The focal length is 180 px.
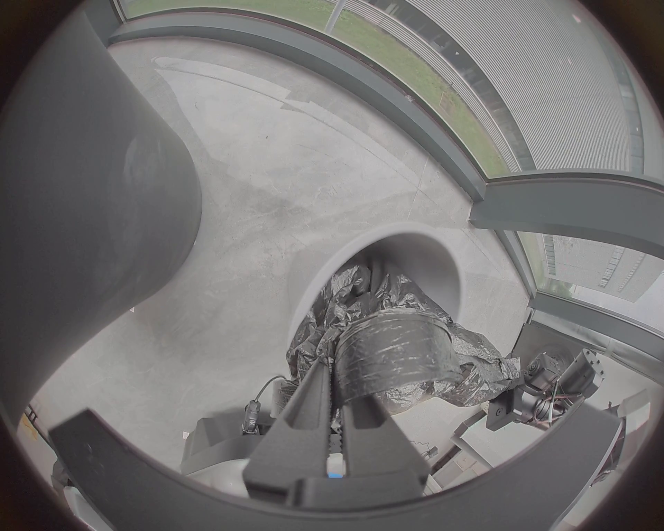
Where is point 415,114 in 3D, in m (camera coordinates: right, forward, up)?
(0.197, 0.327, 0.368)

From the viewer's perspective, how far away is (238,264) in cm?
31.9

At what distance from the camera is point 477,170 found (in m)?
0.43

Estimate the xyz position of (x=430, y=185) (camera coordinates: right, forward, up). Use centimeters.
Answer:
(26.7, 42.9, 22.4)

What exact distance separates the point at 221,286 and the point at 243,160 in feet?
0.80

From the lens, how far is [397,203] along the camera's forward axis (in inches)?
15.93

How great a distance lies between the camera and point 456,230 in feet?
1.62

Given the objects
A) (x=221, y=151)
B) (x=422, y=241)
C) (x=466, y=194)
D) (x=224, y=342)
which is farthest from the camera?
(x=466, y=194)

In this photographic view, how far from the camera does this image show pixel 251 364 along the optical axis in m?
0.37

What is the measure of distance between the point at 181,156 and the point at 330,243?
0.30m

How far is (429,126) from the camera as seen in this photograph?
1.132 ft

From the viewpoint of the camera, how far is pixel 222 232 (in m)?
0.30

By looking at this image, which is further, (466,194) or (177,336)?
(466,194)

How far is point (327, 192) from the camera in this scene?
346mm

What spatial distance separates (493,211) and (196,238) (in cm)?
77.0

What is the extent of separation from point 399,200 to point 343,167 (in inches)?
6.17

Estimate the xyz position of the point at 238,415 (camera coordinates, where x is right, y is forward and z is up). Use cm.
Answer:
(-26.8, 38.1, -41.9)

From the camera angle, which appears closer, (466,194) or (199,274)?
(199,274)

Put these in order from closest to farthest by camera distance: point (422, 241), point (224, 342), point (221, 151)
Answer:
point (422, 241), point (221, 151), point (224, 342)

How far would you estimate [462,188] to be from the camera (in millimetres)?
473

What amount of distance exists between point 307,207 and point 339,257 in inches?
9.63

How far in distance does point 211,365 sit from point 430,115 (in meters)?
0.82
